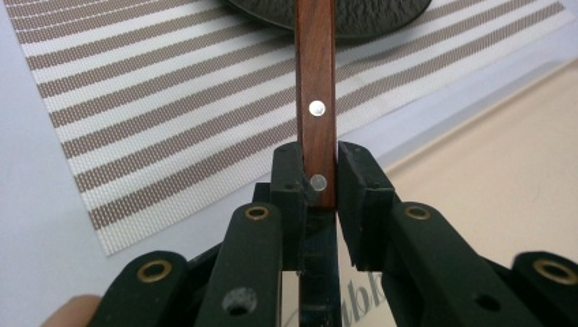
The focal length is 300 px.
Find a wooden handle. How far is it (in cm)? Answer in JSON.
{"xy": [314, 96], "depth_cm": 10.5}
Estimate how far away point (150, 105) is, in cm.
18.2
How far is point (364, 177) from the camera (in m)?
0.082
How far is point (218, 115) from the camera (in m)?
0.186
